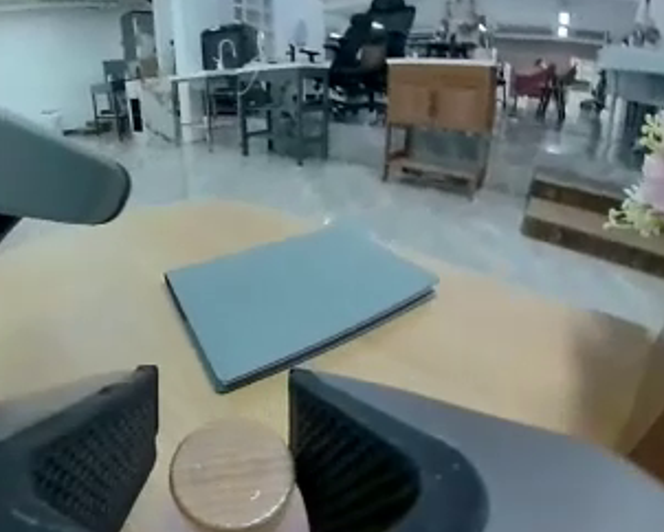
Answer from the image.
In this photo, does the bench at x=513, y=350 lie less than 180 mm from the point the shot was taken from?
(1) Yes
(2) No
-> (2)
In this photo, does the surface at x=150, y=245 lie less than 160 mm from the point the shot was taken from?
(1) Yes
(2) No
-> (2)
In this photo, does the surface at x=203, y=9 lie less than 6000 mm from the point the shot was taken from?
(1) No
(2) Yes
-> (2)
In this photo, does the surface at x=289, y=95 lie less than 1400 mm from the point the shot was taken from?
(1) Yes
(2) No
-> (2)
